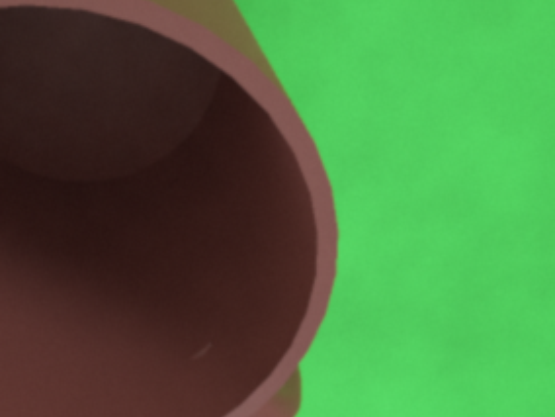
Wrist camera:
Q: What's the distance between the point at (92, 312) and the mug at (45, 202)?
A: 51 mm
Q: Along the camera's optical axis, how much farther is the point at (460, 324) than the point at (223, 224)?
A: 110 mm
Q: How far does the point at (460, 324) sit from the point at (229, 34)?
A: 197 mm
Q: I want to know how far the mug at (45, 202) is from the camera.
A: 196 mm
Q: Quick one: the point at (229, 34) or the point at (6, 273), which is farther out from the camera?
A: the point at (6, 273)
